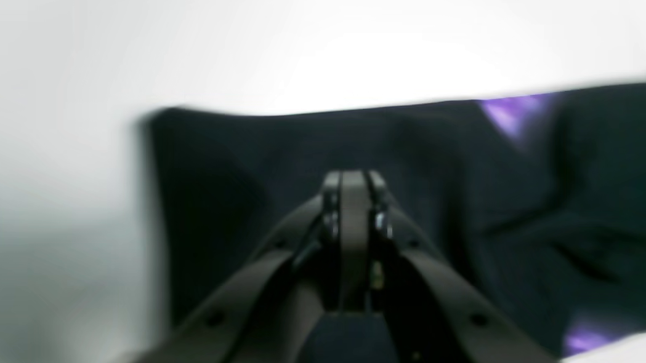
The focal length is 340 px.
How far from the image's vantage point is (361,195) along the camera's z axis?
10.5cm

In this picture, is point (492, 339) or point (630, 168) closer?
point (492, 339)

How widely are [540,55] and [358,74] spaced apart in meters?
0.139

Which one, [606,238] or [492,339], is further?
[606,238]

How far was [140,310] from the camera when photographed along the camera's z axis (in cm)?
17.7

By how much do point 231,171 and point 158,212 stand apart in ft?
0.144

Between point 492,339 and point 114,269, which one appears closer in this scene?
point 492,339

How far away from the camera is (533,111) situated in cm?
22.6

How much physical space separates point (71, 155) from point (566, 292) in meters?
0.303

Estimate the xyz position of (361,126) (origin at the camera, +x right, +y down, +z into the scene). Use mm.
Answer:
(24, -34, 210)

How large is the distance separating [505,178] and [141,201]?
220mm

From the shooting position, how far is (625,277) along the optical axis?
208 mm

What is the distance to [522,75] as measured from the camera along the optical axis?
231 millimetres

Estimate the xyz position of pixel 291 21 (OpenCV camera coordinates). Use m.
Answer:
(-0.019, -0.102, 0.219)

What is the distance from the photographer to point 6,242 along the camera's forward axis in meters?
0.176

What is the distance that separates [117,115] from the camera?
0.194m

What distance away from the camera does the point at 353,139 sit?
0.207m

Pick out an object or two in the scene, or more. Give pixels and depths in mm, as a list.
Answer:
- T-shirt [595,186]: 219 mm
